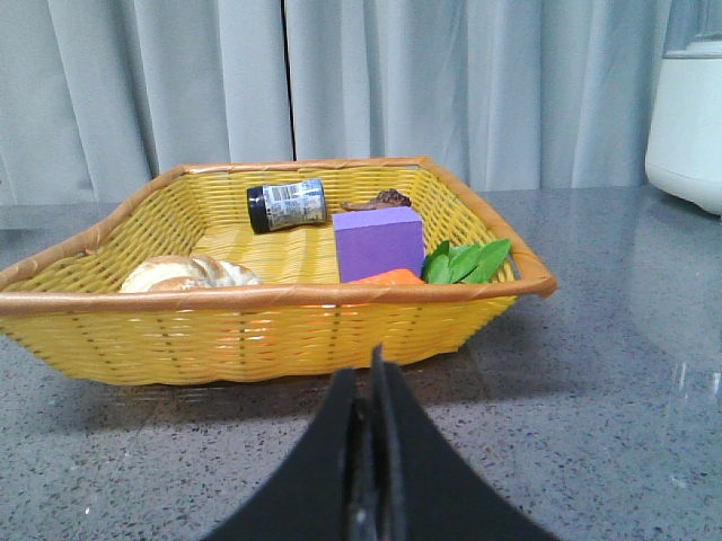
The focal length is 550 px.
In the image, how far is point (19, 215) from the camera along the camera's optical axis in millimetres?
730

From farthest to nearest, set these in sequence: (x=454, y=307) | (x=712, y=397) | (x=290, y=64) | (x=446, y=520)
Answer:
1. (x=290, y=64)
2. (x=712, y=397)
3. (x=454, y=307)
4. (x=446, y=520)

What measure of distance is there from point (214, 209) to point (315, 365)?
13.73 inches

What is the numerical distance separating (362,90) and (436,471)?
706 mm

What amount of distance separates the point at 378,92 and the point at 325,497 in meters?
0.723

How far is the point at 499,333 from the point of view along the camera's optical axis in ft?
1.222

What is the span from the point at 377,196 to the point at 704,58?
34.4cm

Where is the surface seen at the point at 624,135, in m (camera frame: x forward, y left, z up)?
(0.741, -0.353, 0.161)

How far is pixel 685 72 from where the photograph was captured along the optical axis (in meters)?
0.569

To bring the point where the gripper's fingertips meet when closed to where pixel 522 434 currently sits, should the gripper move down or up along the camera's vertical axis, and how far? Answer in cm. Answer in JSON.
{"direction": "down", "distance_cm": 5.4}

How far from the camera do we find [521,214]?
2.135 ft

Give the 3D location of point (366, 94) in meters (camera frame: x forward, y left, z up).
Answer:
(0.737, -0.011, 0.216)

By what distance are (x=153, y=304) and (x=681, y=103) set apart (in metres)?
0.567

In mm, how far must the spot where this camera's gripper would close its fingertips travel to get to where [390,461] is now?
38

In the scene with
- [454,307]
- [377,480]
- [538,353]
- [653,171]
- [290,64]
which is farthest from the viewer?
[290,64]

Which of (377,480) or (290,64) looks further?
(290,64)

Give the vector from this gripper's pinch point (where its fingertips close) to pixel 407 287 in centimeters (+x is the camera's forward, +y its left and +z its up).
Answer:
(14.6, -2.1, 1.7)

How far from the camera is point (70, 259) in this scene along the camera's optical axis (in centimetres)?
36.9

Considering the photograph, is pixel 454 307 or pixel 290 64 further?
pixel 290 64

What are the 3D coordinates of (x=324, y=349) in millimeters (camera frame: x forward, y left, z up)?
(288, 17, -48)

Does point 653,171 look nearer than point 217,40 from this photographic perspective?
Yes

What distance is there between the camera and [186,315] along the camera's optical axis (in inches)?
10.17

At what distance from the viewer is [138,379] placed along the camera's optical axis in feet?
0.959

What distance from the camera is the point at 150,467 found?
26.2cm

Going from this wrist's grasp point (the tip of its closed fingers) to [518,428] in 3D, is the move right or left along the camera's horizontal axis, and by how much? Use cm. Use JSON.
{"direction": "right", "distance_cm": 7.7}

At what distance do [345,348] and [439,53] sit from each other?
0.545m

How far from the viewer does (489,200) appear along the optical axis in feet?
2.369
